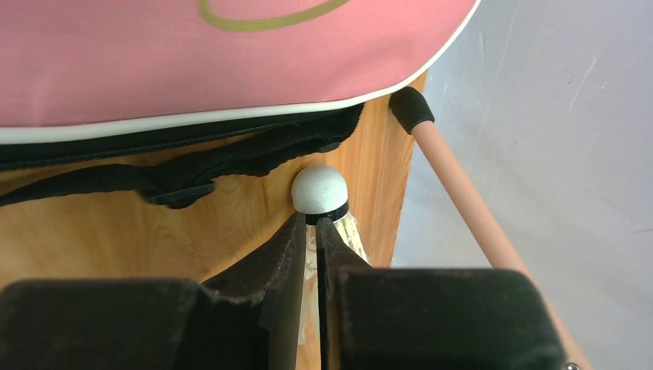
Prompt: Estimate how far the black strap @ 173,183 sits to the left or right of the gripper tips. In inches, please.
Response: left by 1.4 inches

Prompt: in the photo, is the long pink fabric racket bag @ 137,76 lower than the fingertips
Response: no

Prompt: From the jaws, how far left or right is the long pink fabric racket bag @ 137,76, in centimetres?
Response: left by 3.6 centimetres

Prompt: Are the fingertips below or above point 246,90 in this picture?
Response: below

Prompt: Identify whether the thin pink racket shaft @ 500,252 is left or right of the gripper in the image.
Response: right

